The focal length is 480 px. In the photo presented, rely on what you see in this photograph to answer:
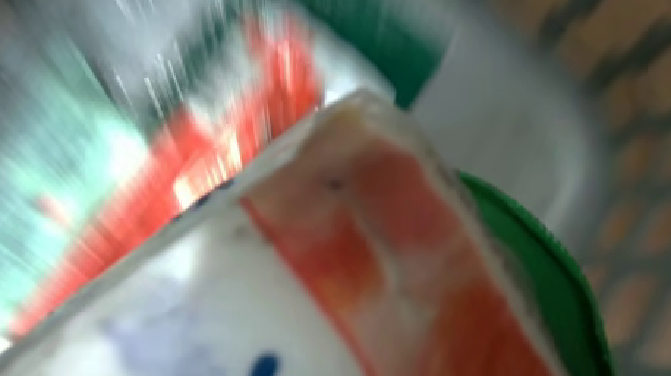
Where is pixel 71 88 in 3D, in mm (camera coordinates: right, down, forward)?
(-87, -33, 164)

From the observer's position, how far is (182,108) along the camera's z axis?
179mm

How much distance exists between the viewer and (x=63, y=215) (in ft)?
0.50

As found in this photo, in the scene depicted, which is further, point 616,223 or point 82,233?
point 616,223

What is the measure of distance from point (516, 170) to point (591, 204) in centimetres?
3.4

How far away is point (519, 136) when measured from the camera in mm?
206

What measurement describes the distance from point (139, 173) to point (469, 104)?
0.440 ft

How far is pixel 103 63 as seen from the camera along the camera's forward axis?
0.17m

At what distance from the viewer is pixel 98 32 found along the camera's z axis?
175mm

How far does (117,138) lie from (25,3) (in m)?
0.06

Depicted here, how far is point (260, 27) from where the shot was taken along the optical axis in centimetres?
18.2

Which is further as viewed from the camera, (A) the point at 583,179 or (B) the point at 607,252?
(A) the point at 583,179

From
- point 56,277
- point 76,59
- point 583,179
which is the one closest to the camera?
point 56,277

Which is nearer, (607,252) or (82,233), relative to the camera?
(82,233)

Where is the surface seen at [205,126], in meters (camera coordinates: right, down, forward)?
(-0.042, -0.020, 0.158)

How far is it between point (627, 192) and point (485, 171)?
0.06 metres

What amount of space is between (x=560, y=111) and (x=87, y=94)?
187 mm

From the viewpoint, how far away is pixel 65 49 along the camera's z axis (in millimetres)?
172

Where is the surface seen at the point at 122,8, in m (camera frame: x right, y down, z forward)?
(-0.076, -0.064, 0.176)

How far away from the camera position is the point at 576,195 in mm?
200

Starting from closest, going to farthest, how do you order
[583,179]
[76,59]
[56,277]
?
[56,277], [76,59], [583,179]

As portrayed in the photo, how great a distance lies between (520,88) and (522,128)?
17 mm

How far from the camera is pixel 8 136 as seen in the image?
16.6 centimetres
